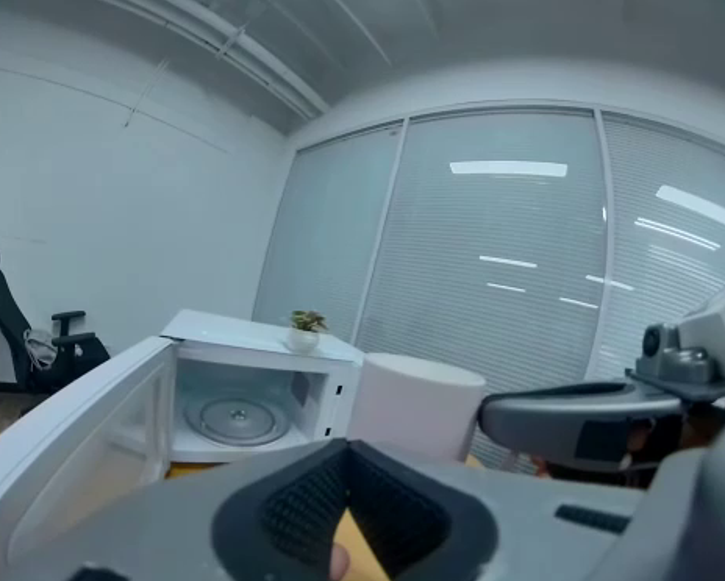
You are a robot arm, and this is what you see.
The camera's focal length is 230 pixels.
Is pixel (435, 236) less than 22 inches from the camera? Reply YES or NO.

NO

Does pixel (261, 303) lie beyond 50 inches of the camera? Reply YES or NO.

YES

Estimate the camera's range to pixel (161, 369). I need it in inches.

9.4 inches

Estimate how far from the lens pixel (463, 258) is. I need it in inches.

42.4 inches

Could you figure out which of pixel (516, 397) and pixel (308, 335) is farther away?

pixel (308, 335)

